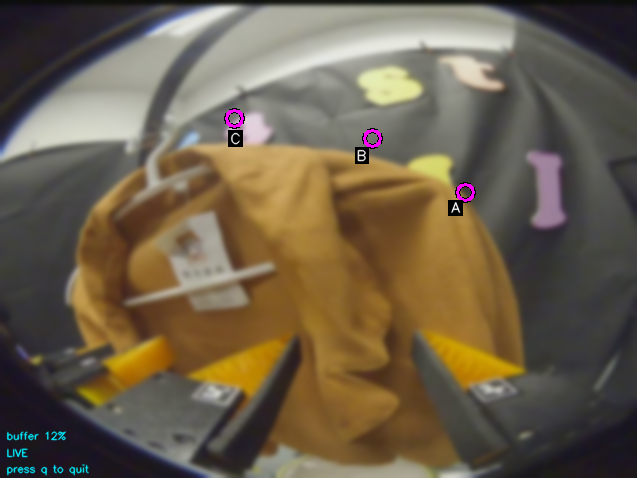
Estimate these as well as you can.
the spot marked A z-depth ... 57.4 centimetres
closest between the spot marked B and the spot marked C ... The spot marked B
